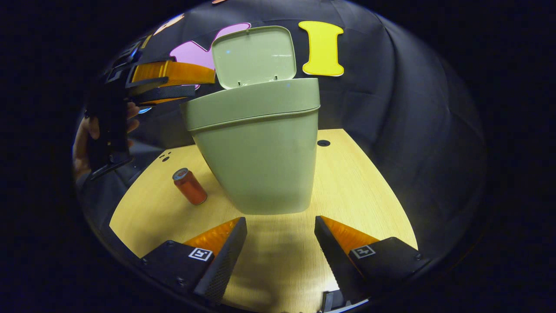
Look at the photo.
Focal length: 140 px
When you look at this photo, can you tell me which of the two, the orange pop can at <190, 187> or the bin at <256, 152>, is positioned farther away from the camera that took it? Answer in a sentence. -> For the orange pop can at <190, 187> versus the bin at <256, 152>, the deeper object is the orange pop can.
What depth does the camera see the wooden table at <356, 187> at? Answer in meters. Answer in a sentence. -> The wooden table at <356, 187> lies at roughly 0.322 m from the camera.
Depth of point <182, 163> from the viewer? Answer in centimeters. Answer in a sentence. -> Point <182, 163> sits 57.3 cm from the camera.
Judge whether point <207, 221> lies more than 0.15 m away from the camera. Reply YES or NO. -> YES
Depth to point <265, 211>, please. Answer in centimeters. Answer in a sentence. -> The depth of point <265, 211> is 29.2 cm.
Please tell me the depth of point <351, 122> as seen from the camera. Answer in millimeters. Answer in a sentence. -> Point <351, 122> appears at a camera distance of 556 mm.
